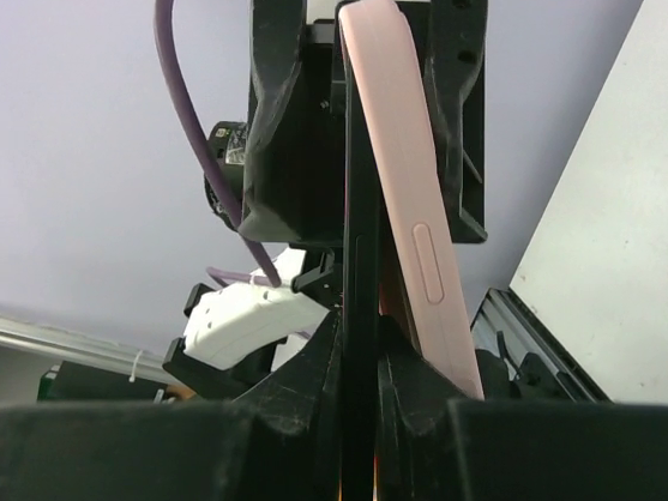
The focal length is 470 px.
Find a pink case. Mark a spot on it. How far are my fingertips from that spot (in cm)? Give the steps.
Where the fingertips would meet: at (361, 322), depth ≈ 14.9 cm
Pink case: at (409, 193), depth ≈ 10.2 cm
Forward = object depth − fingertip depth = 10.2 − 14.9 = -4.7 cm
Right of the fingertips ≈ 1.1 cm
Down from the fingertips ≈ -3.4 cm
Straight-line distance = √(forward² + right² + down²) = √((-4.7)² + 1.1² + (-3.4)²) = 5.9 cm
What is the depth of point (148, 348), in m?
0.799
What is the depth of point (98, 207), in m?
0.703
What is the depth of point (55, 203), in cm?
69.4
